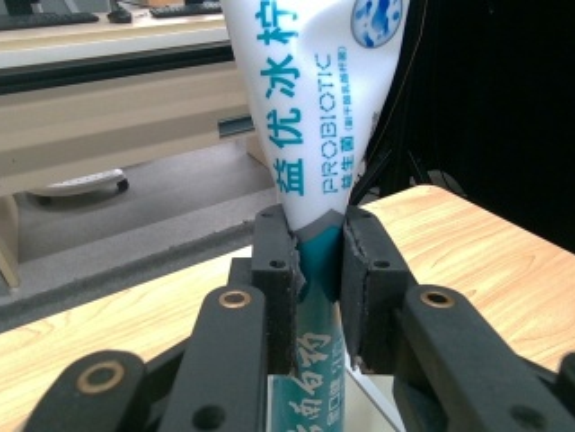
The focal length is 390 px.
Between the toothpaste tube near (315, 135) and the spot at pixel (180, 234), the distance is 1.52 metres.
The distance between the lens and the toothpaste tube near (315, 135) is 0.08 metres.
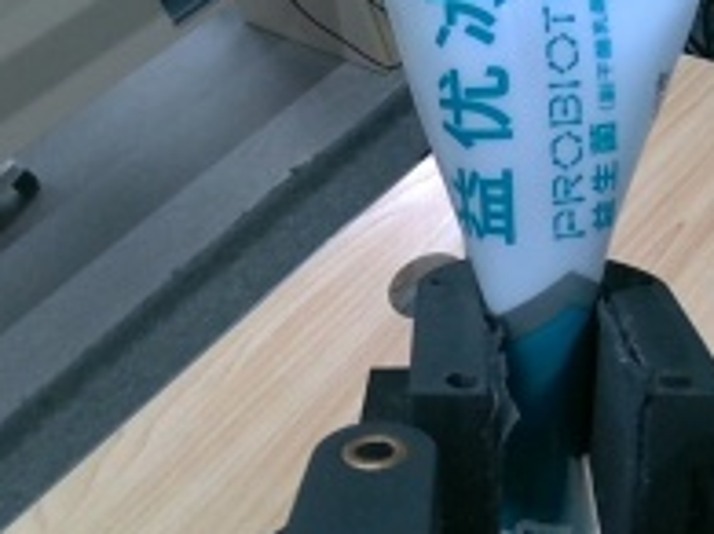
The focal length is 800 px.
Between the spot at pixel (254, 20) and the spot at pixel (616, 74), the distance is 2.16 metres.
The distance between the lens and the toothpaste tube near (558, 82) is 0.08 metres.
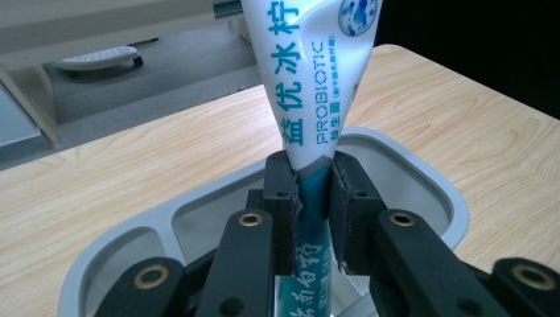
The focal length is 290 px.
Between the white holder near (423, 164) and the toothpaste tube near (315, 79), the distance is 0.08 metres.
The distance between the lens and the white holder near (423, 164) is 0.13 metres.
